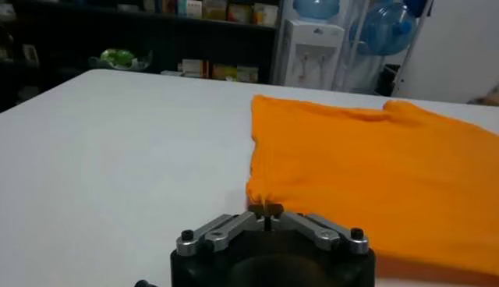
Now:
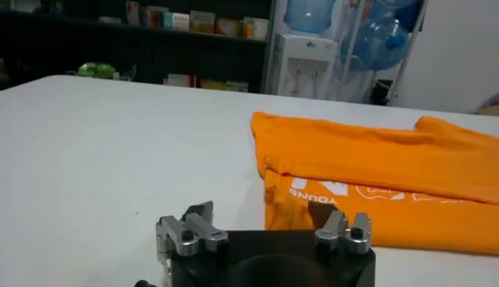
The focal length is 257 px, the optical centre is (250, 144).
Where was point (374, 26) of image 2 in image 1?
[382, 12]
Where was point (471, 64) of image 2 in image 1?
[483, 47]
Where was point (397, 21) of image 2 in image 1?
[405, 7]
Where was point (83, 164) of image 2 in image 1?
[132, 142]
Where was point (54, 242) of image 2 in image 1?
[126, 190]
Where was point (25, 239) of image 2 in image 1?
[109, 188]
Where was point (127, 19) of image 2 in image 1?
[144, 6]
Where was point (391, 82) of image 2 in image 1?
[398, 67]
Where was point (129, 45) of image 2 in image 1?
[146, 32]
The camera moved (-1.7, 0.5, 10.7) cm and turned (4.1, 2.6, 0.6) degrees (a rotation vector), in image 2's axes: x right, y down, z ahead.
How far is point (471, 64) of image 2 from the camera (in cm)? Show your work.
In image 1: (483, 47)
Lens distortion: small
Without the rotation = (483, 47) rotated by (-4.1, -2.6, -0.6) degrees = (457, 69)
Disparity in x = 457 - 471 = -14 px
Pixels from centre = 457 - 250 = 207 px
Depth = (focal length * move right - pixels from centre * move ahead) / disparity = (257 * (-1.7) - 207 * 10.7) / (-14) = (-436.9 - 2214.9) / (-14) = -2651.8 / (-14) = 189.4 cm
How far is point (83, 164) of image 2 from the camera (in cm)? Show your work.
In image 1: (132, 142)
Lens distortion: small
Without the rotation = (132, 142) rotated by (-4.1, -2.6, -0.6) degrees = (117, 162)
Disparity in x = 117 - 83 = 34 px
Pixels from centre = 117 - 250 = -133 px
Depth = (focal length * move right - pixels from centre * move ahead) / disparity = (257 * (-1.7) - (-133) * 10.7) / 34 = (-436.9 - (-1423.1)) / 34 = 986.2 / 34 = 29.0 cm
